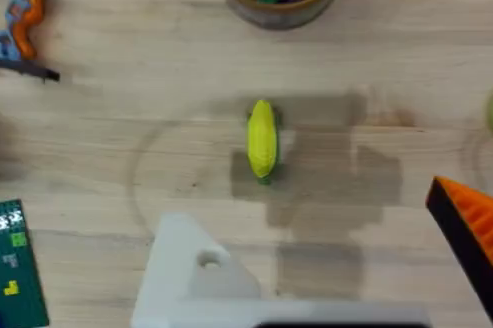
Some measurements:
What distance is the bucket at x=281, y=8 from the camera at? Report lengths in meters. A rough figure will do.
0.32 meters
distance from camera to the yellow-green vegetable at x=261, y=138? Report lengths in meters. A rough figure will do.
0.39 meters
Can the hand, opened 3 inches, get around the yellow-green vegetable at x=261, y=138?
yes
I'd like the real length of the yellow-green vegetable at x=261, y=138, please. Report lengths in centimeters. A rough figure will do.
9 centimeters
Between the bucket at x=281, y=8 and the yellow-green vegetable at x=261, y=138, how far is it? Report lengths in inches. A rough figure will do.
5 inches
